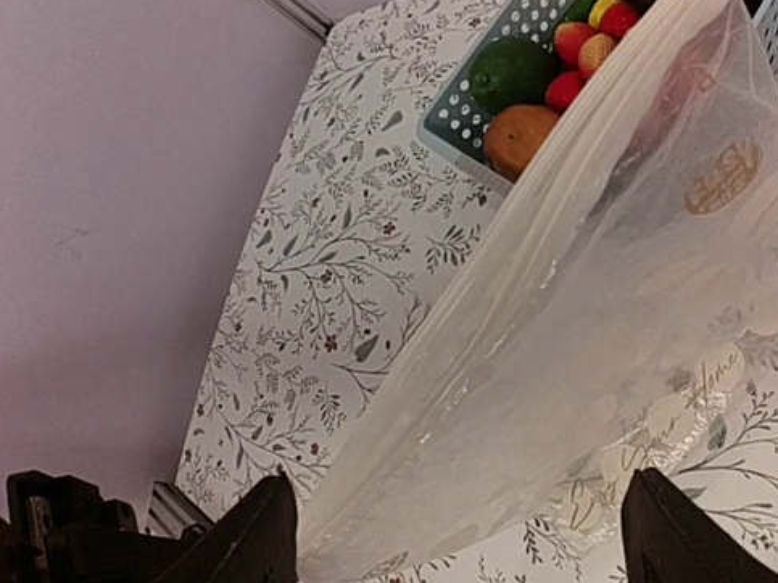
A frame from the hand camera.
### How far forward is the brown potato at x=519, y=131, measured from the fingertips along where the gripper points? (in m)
0.296

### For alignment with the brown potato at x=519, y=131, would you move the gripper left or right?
right

